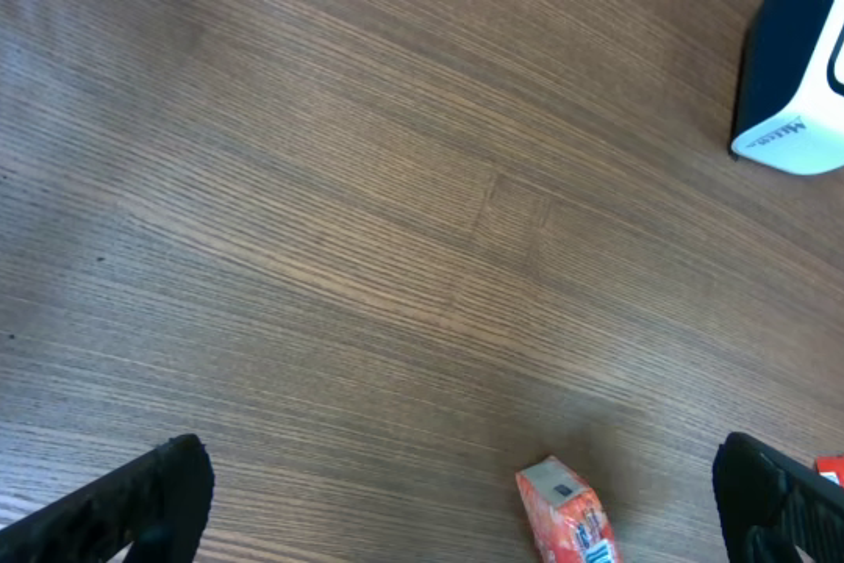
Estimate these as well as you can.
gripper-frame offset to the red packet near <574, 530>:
53 mm right / 142 mm down / 95 mm forward
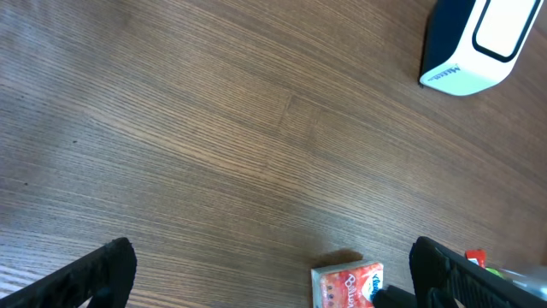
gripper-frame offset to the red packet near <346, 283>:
71 mm right / 159 mm down / 116 mm forward
